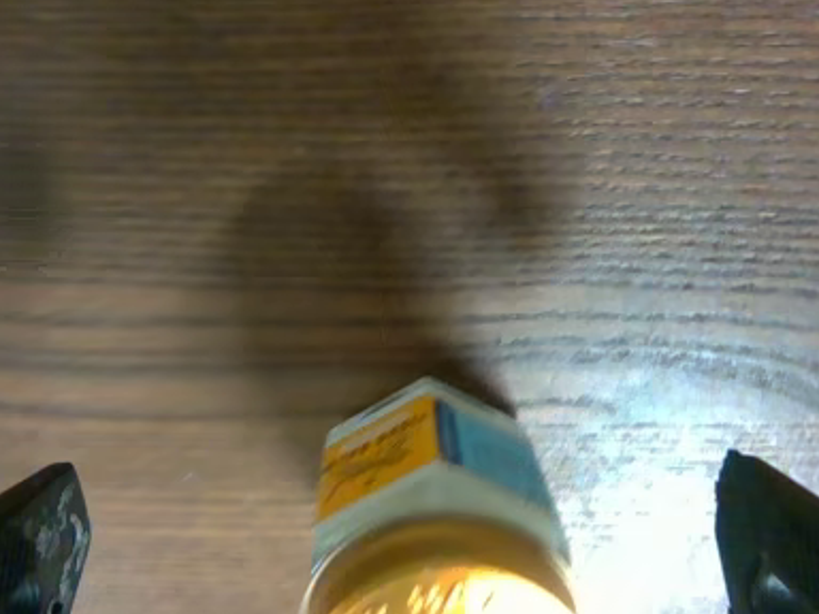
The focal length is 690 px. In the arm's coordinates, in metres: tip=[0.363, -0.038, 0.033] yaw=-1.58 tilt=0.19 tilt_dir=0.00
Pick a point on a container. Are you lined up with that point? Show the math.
Container: pixel (438, 536)
Where the gripper would land: (374, 372)
Error right in the image ≈ 0.009 m
Error up in the image ≈ -0.003 m
Image right, in the arm's axes = (cos(yaw), sin(yaw)) = (cos(-1.58), sin(-1.58)) = (-0.009, -1.000)
Image up, in the arm's axes = (-sin(yaw), cos(yaw)) = (1.000, -0.009)
Move = error right × image right + error up × image up = 0.009 × (-0.009, -1.000) + (-0.003) × (1.000, -0.009) = (-0.003, -0.009) m
Target = tip + move = (0.363, -0.038) + (-0.003, -0.009) = (0.360, -0.047) m
Distance to move = √((-0.003)² + (-0.009)²) = 0.009 m
Lined up (within 0.02 m)? 0.009 < 0.02, so yes
